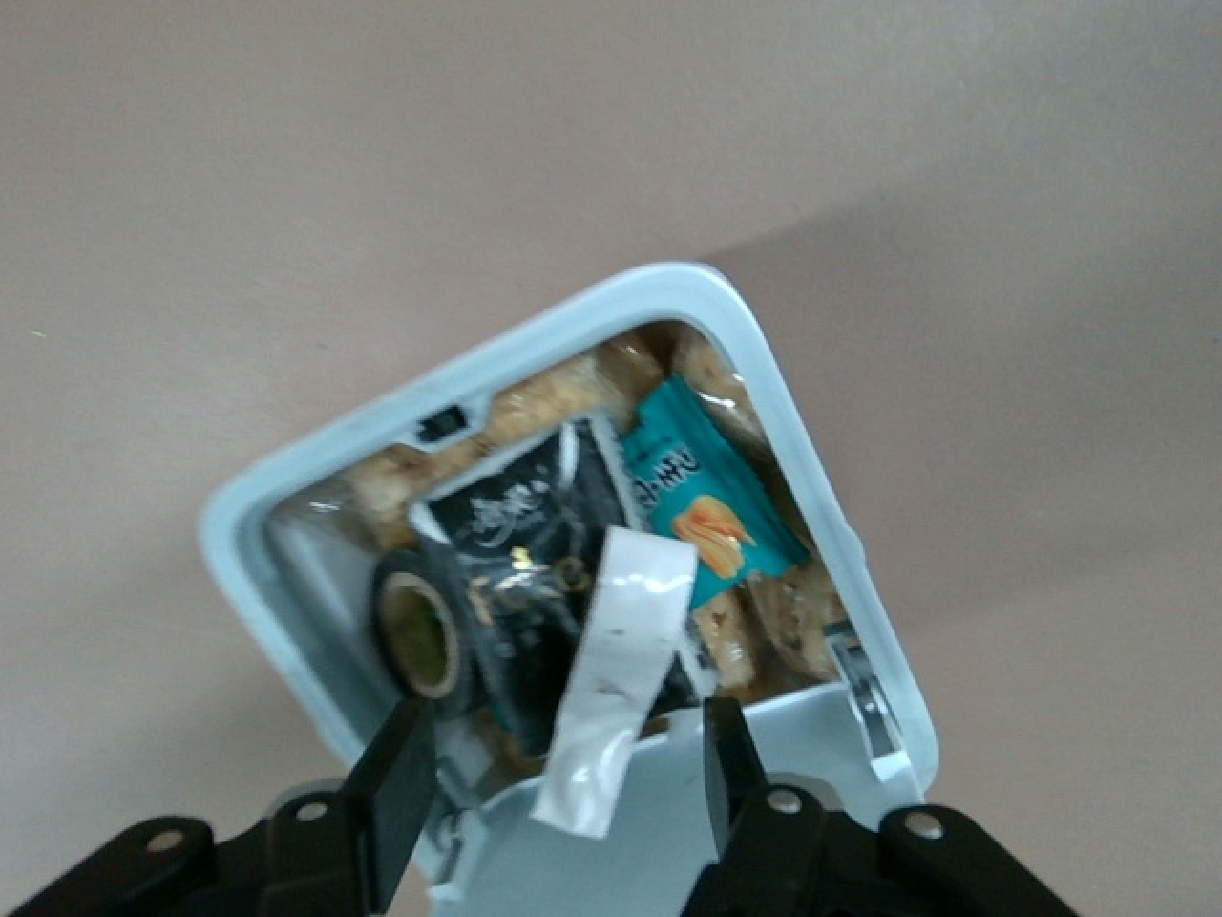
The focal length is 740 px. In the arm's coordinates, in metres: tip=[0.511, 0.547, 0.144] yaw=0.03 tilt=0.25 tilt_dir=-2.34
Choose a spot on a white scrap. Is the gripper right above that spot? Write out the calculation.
White scrap: at (615, 677)
Spot straight below the gripper: (590, 667)
Error right in the image ≈ 0.007 m
Error up in the image ≈ -0.003 m
Image right, in the arm's axes = (cos(yaw), sin(yaw)) = (cos(0.03), sin(0.03)) = (1.000, 0.030)
Image up, in the arm's axes = (-sin(yaw), cos(yaw)) = (-0.030, 1.000)
Move = error right × image right + error up × image up = 0.007 × (1.000, 0.030) + (-0.003) × (-0.030, 1.000) = (0.007, -0.003) m
Target = tip + move = (0.511, 0.547) + (0.007, -0.003) = (0.518, 0.544) m
Length of the move = √(0.007² + (-0.003)²) = 0.008 m
Lined up (within 0.02 m)? 0.008 < 0.02, so yes
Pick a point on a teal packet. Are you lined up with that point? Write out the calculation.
Teal packet: at (697, 501)
Spot straight below the gripper: (590, 667)
Error right in the image ≈ 0.025 m
Error up in the image ≈ 0.039 m
Image right, in the arm's axes = (cos(yaw), sin(yaw)) = (cos(0.03), sin(0.03)) = (1.000, 0.030)
Image up, in the arm's axes = (-sin(yaw), cos(yaw)) = (-0.030, 1.000)
Move = error right × image right + error up × image up = 0.025 × (1.000, 0.030) + 0.039 × (-0.030, 1.000) = (0.024, 0.040) m
Target = tip + move = (0.511, 0.547) + (0.024, 0.040) = (0.535, 0.587) m
Length of the move = √(0.024² + 0.040²) = 0.047 m
Lined up (within 0.02 m)? 0.047 ≥ 0.02, so no
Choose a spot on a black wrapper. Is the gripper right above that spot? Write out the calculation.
Black wrapper: at (520, 554)
Spot straight below the gripper: (590, 667)
Error right in the image ≈ -0.020 m
Error up in the image ≈ 0.026 m
Image right, in the arm's axes = (cos(yaw), sin(yaw)) = (cos(0.03), sin(0.03)) = (1.000, 0.030)
Image up, in the arm's axes = (-sin(yaw), cos(yaw)) = (-0.030, 1.000)
Move = error right × image right + error up × image up = -0.020 × (1.000, 0.030) + 0.026 × (-0.030, 1.000) = (-0.021, 0.025) m
Target = tip + move = (0.511, 0.547) + (-0.021, 0.025) = (0.490, 0.572) m
Length of the move = √((-0.021)² + 0.025²) = 0.033 m
Lined up (within 0.02 m)? 0.033 ≥ 0.02, so no
